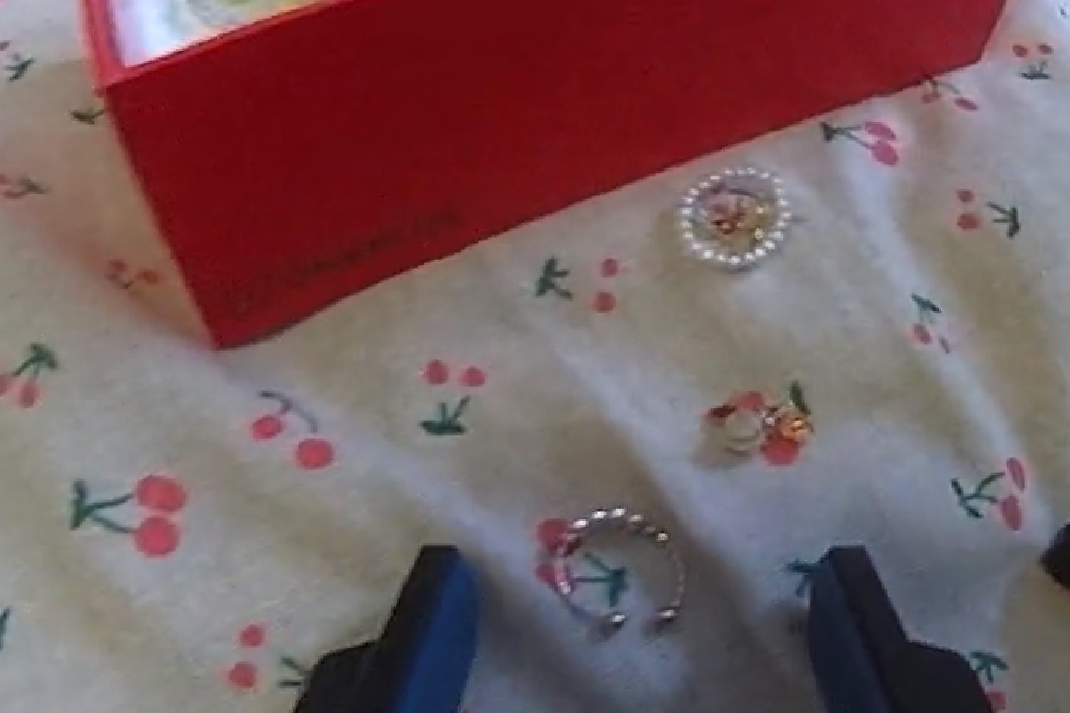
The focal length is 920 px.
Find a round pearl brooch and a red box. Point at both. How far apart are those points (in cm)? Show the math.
Round pearl brooch: at (737, 216), depth ~ 16.1 cm
Red box: at (341, 143), depth ~ 12.0 cm
Difference across the image ~ 5.9 cm
Depth difference = 16.1 - 12.0 = 4.1 cm
Total distance = sqrt(difference across the image**2 + depth difference**2) = sqrt(5.9**2 + 4.1**2) = 7.2 cm
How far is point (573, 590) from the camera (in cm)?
12.6
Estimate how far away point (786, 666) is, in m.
0.123
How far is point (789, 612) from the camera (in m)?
0.127
